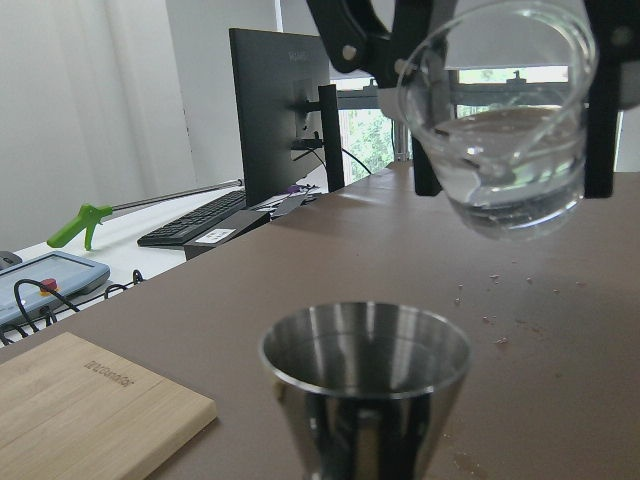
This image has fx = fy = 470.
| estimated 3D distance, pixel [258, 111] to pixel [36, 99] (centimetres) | 201.9 |
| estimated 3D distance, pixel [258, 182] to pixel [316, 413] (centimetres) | 78.7 |
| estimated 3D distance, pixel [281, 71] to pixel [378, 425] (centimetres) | 91.5 |
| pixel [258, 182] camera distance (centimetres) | 90.7 |
